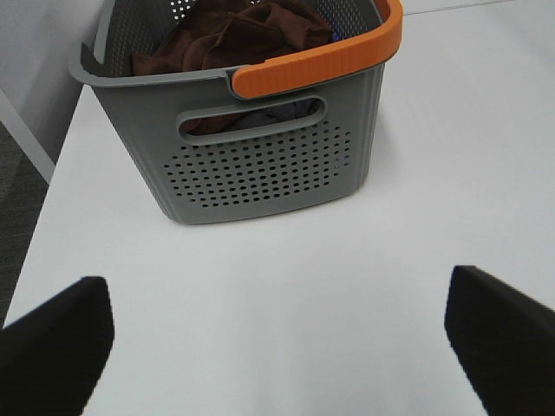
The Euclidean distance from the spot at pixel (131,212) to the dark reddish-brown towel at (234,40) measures 9 in.
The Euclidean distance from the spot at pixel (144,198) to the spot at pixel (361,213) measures 10 in.
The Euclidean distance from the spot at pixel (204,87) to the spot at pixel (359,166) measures 7 in.
